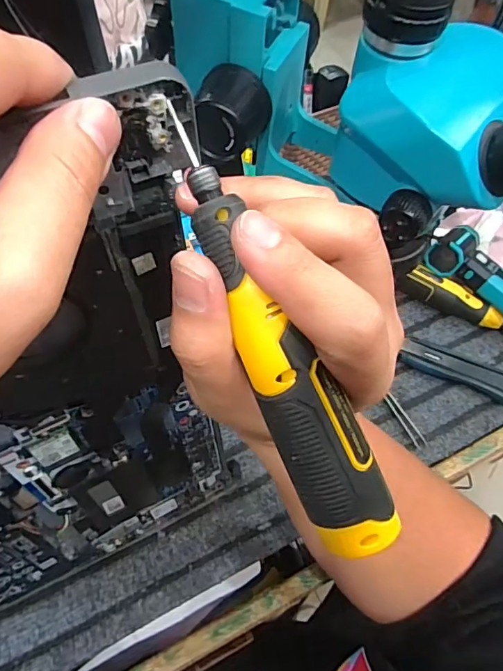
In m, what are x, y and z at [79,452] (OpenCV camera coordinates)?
(-0.098, 0.066, 0.279)

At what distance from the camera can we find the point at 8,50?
0.117 metres

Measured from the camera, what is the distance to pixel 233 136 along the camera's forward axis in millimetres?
319

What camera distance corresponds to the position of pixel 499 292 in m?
0.496

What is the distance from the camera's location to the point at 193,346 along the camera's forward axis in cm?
16.0

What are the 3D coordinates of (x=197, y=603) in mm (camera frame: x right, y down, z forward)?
(-48, 240, 442)

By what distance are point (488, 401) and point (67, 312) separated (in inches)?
17.11

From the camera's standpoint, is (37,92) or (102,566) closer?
(37,92)

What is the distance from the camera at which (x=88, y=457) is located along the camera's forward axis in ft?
0.943

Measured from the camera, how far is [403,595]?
1.010 ft

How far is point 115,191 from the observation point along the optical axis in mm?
179

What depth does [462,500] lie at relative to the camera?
333 millimetres

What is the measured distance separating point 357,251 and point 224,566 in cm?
33.2

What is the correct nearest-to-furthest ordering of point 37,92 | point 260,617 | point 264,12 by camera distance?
point 37,92 → point 264,12 → point 260,617

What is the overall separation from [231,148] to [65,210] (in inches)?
8.96

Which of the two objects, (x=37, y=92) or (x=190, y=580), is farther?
(x=190, y=580)

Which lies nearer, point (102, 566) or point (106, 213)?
point (106, 213)

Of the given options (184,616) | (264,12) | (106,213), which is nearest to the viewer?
(106,213)

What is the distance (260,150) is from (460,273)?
0.905 ft

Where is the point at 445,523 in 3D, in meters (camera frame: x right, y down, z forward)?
(0.127, 0.122, 0.315)

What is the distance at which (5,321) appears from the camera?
0.112 m

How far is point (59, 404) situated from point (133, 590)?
227 mm

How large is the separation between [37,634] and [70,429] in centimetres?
22.4
